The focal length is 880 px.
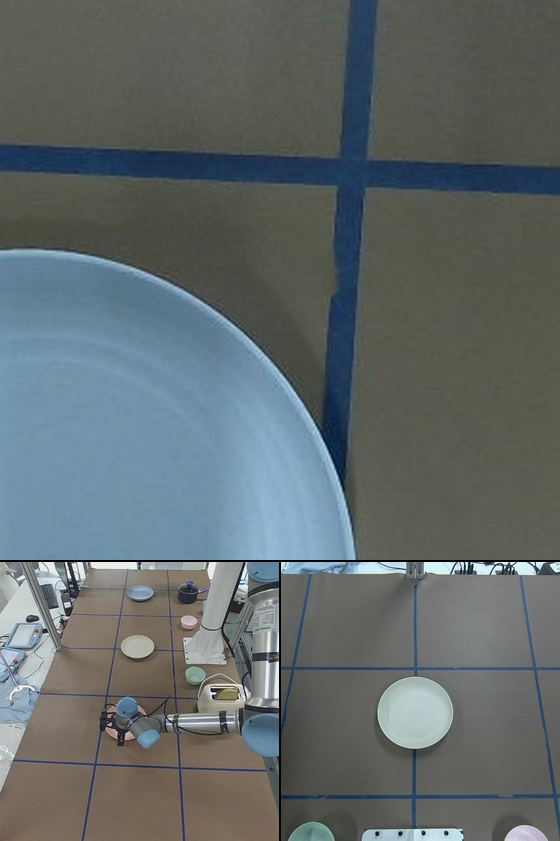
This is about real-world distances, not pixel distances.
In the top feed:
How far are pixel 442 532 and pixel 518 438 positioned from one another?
0.04 m

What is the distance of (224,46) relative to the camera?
0.33 meters

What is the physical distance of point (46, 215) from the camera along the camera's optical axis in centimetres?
33.1

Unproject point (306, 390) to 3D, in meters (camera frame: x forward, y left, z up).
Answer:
(0.326, -0.010, -0.041)

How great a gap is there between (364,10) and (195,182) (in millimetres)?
87

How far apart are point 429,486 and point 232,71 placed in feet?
0.55

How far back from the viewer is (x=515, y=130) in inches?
12.86

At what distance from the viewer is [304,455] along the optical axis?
300 millimetres

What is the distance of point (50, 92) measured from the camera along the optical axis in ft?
1.09

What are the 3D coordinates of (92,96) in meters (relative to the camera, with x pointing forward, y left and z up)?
(0.332, 0.070, 0.069)

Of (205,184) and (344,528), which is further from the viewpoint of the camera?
(205,184)

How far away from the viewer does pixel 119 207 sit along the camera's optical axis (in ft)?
1.08

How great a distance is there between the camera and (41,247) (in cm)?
33.1

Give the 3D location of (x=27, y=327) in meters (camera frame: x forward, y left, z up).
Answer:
(0.320, 0.093, -0.018)

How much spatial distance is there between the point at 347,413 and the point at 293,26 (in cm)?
14.4

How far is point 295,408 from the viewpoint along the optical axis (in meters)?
0.30

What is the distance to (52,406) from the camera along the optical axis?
0.32m

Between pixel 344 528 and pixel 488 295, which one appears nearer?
pixel 344 528

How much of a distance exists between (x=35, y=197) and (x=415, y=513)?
0.18 metres

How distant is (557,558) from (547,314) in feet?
0.29
